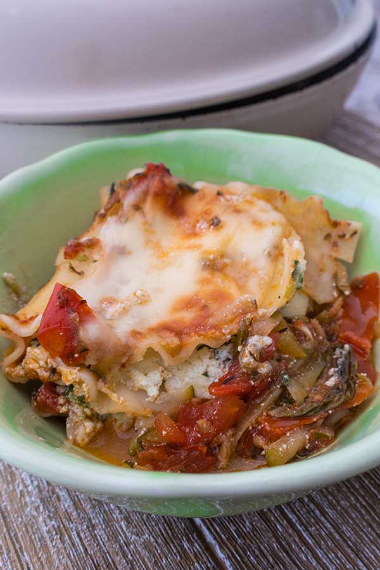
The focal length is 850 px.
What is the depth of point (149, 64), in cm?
37.1
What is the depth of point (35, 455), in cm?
23.6
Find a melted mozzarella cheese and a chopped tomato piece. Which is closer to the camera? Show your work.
Melted mozzarella cheese: pixel (178, 266), depth ≈ 29.2 cm
Chopped tomato piece: pixel (64, 325), depth ≈ 26.3 cm
Compare the depths: 26.3 < 29.2
Closer to the camera: chopped tomato piece
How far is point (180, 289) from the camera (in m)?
0.284
